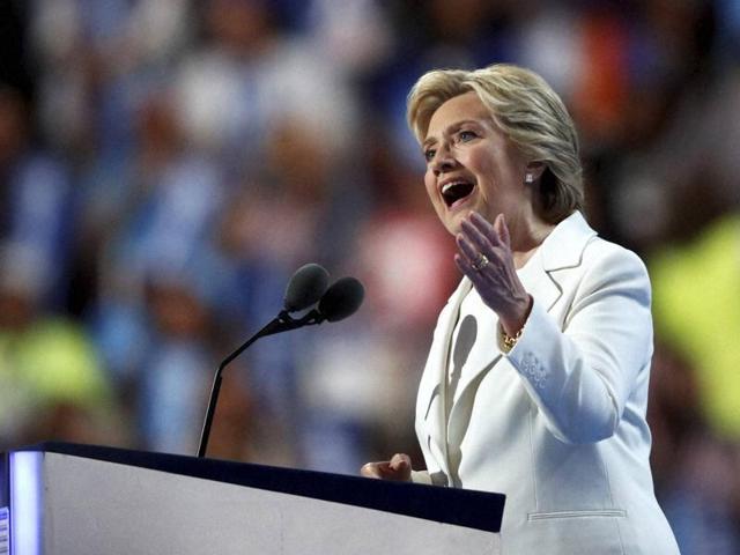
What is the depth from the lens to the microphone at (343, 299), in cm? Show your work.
Edge pixels: (360, 281), (322, 319)
True span across the view ~ 8.2 cm
Span in the image = sqrt((360 - 322)**2 + (319 - 281)**2) = 54 px
Focal length ~ 6780 px
Distance from the camera = focal length * true span / span in the image = 6780 * 8.2 / 54 = 1029.6 cm
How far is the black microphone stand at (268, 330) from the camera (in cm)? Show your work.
Edge pixels: (319, 313), (196, 455)
True span across the view ~ 28.5 cm
Span in the image = sqrt((319 - 196)**2 + (455 - 313)**2) = 188 px
Distance from the camera = focal length * true span / span in the image = 6780 * 28.5 / 188 = 1027.8 cm
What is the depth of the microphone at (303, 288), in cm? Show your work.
Edge pixels: (320, 265), (289, 312)
True span across the view ~ 8.6 cm
Span in the image = sqrt((320 - 289)**2 + (312 - 265)**2) = 56 px
Distance from the camera = focal length * true span / span in the image = 6780 * 8.6 / 56 = 1041.2 cm
